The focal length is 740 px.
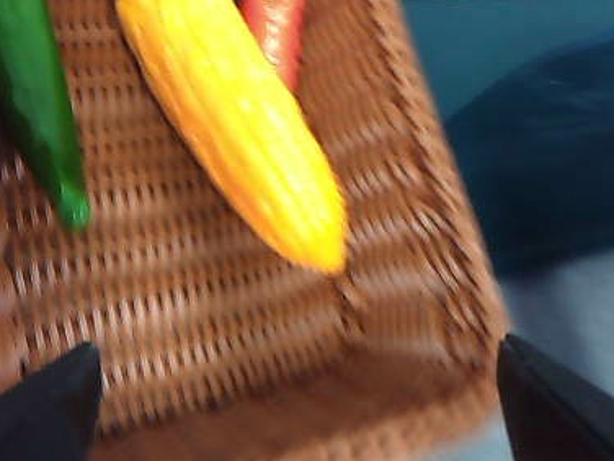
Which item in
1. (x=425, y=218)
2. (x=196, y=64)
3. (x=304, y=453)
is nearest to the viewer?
(x=304, y=453)

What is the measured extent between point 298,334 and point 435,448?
7.4cm

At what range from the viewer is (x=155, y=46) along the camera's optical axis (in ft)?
0.907

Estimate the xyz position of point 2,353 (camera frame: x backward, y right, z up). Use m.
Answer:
(-0.246, -0.100, -0.040)

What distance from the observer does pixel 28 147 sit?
0.258m

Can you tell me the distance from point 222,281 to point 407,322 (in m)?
0.076

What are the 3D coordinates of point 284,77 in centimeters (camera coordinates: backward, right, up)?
(-31.3, -0.9, 6.5)

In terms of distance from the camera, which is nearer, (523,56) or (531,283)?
(531,283)

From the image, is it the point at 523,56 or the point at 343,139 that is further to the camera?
the point at 523,56

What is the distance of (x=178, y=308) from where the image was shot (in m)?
0.289

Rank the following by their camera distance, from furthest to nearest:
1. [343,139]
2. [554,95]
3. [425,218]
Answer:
[554,95]
[343,139]
[425,218]

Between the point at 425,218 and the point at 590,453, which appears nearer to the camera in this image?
the point at 590,453

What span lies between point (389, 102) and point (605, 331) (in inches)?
6.84

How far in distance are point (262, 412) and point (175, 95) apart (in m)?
0.123

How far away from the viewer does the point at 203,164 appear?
0.287 metres

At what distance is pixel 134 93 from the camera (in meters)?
0.306

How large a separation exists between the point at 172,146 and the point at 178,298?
64 mm

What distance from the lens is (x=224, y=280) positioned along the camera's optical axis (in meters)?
0.300

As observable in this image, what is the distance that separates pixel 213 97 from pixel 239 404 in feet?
0.385

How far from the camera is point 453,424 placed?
26.3 centimetres

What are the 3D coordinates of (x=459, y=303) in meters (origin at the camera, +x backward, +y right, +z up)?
(-0.285, 0.058, -0.027)

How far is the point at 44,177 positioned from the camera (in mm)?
246

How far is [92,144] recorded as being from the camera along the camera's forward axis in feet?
0.966
